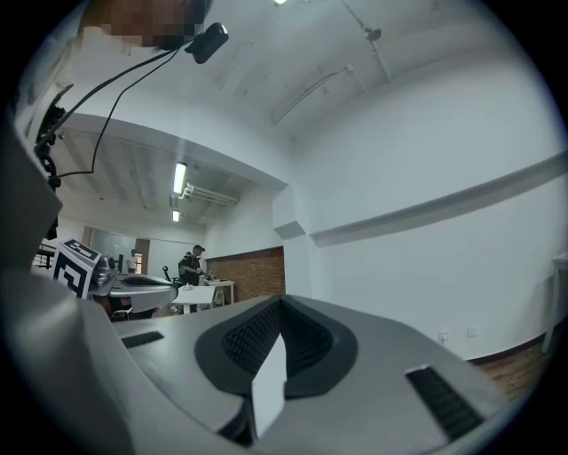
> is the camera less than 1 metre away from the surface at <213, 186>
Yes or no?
no
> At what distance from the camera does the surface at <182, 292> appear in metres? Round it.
approx. 1.4 metres
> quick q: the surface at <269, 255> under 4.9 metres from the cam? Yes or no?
yes
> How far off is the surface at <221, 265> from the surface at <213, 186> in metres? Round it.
approx. 2.2 metres
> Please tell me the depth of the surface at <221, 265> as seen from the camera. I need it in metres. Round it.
approx. 3.6 metres
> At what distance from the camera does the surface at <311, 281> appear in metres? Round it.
approx. 1.3 metres
